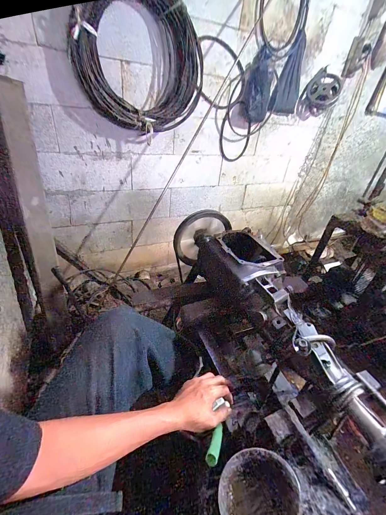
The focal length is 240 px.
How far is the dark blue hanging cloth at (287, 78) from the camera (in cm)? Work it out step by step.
Edge pixels: (303, 29), (279, 115)
Actual span ≈ 54.2 cm
Apparent span = √((303 − 279)² + (115 − 29)²) = 89 px
Depth = focal length × actual span ÷ apparent span = 240 × 54.2 ÷ 89 = 146.2 cm
